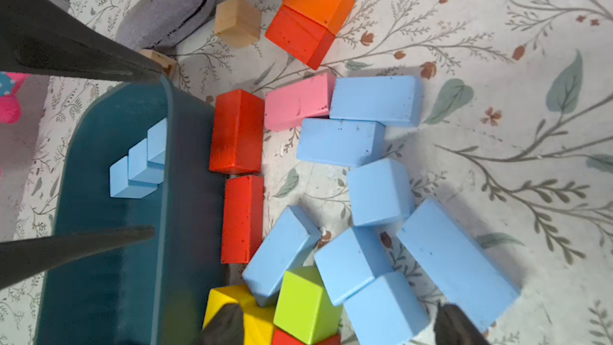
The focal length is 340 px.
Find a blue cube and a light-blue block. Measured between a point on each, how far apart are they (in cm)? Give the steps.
Blue cube: pixel (351, 259), depth ≈ 18.7 cm
Light-blue block: pixel (464, 274), depth ≈ 17.0 cm
Offset across the image ≈ 5.7 cm
Depth offset = 18.7 − 17.0 = 1.7 cm
Total distance = √(offset across the image² + depth offset²) = √(5.7² + 1.7²) = 5.9 cm
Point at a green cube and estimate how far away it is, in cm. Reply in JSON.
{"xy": [308, 316], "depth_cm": 19.3}
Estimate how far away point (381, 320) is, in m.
0.171
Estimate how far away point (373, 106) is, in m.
0.221
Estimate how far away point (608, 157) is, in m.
0.162
